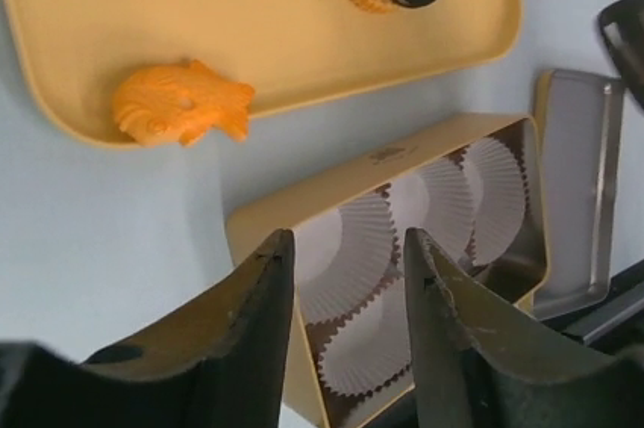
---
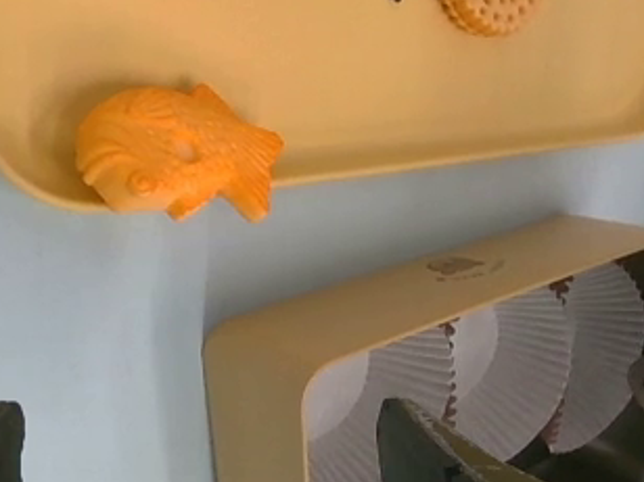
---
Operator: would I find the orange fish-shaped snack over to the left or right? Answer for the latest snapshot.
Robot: Left
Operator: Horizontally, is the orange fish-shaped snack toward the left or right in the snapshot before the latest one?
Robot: Left
